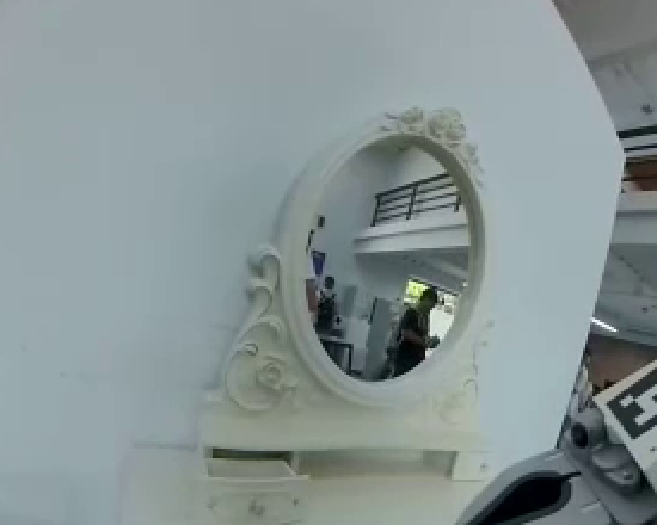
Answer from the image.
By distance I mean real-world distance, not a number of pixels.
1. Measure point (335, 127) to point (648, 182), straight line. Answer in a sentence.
Measured in 3D, the distance from point (335, 127) to point (648, 182) is 162.1 in.
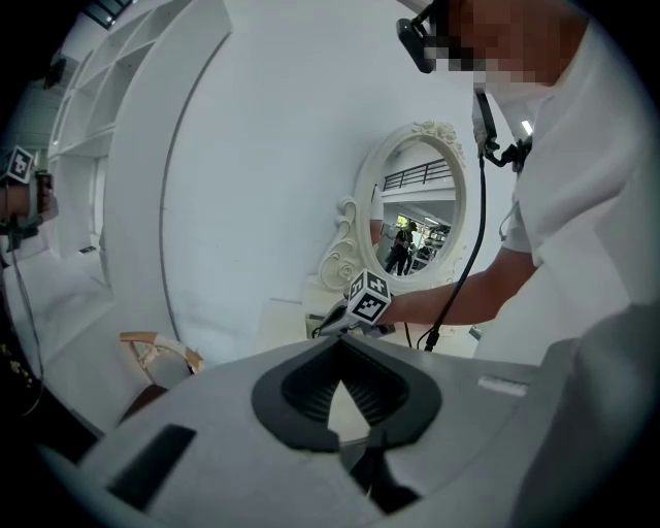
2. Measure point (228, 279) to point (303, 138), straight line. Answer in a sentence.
Measured in 3D, the distance from point (228, 279) to point (303, 138) is 23.2 in.
